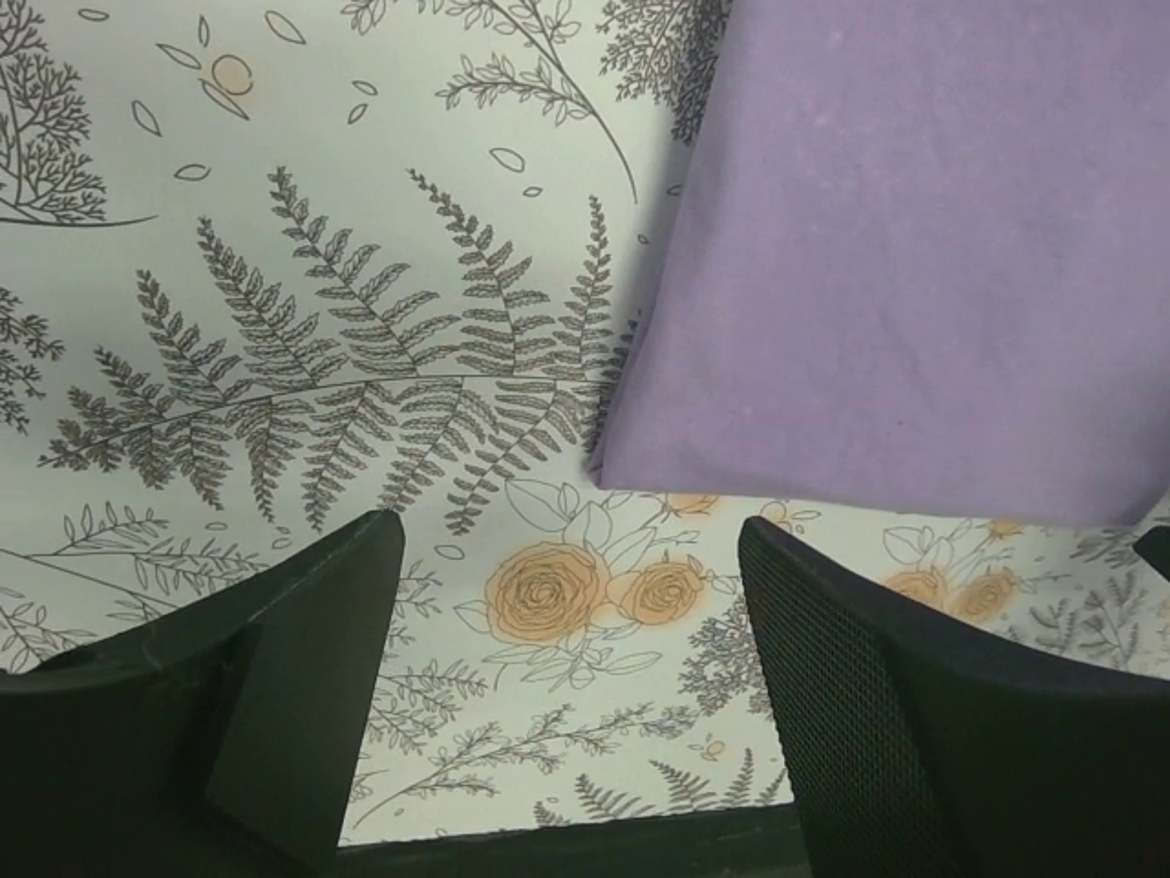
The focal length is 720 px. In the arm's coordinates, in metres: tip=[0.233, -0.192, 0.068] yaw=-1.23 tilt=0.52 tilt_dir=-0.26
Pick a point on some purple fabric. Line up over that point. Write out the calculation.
Purple fabric: at (911, 310)
Spot straight below the gripper: (505, 428)
Error right in the image ≈ 0.118 m
Error up in the image ≈ 0.026 m
Image right, in the arm's axes = (cos(yaw), sin(yaw)) = (cos(-1.23), sin(-1.23)) = (0.334, -0.942)
Image up, in the arm's axes = (-sin(yaw), cos(yaw)) = (0.942, 0.334)
Move = error right × image right + error up × image up = 0.118 × (0.334, -0.942) + 0.026 × (0.942, 0.334) = (0.064, -0.102) m
Target = tip + move = (0.233, -0.192) + (0.064, -0.102) = (0.297, -0.294) m
Length of the move = √(0.064² + (-0.102)²) = 0.120 m
Lined up before the move (within 0.02 m)? 0.120 ≥ 0.02, so no
